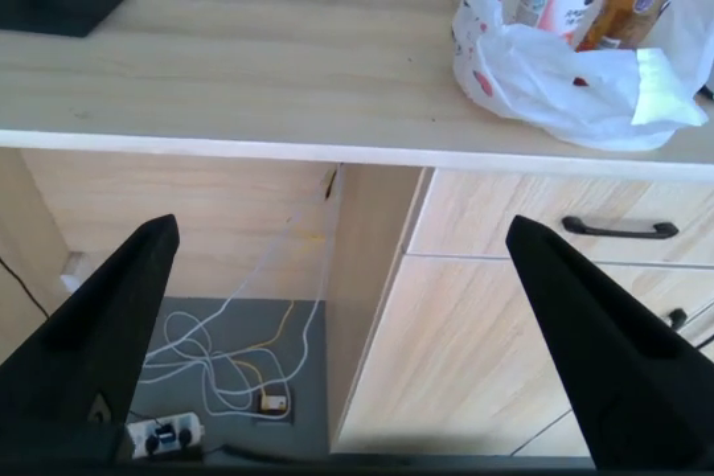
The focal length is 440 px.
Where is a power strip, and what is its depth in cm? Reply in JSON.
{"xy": [184, 422], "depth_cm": 112.4}
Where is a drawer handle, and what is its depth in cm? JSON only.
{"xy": [665, 229], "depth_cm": 48.4}
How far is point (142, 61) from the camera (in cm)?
47.6
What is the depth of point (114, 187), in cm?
100.3
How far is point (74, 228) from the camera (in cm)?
109.7
